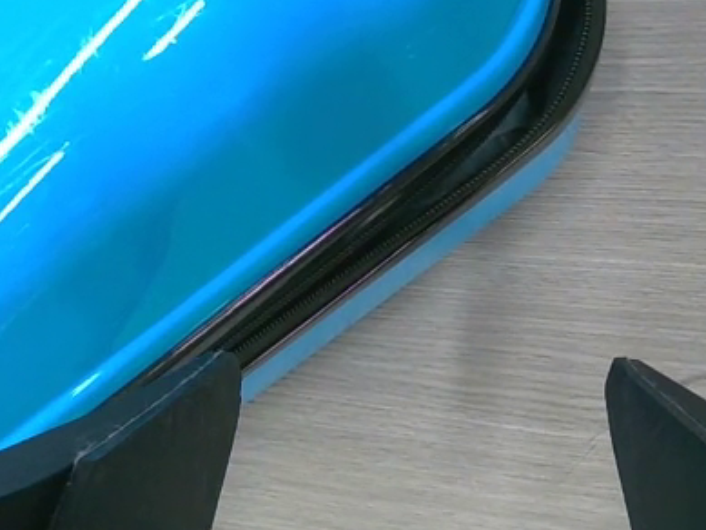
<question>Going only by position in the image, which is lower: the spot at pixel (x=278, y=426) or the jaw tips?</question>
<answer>the spot at pixel (x=278, y=426)</answer>
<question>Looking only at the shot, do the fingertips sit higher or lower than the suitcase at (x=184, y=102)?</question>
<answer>lower</answer>
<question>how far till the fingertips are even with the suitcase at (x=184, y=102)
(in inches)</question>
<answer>2.4 inches</answer>
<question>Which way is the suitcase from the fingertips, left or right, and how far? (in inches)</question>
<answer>2.3 inches left</answer>
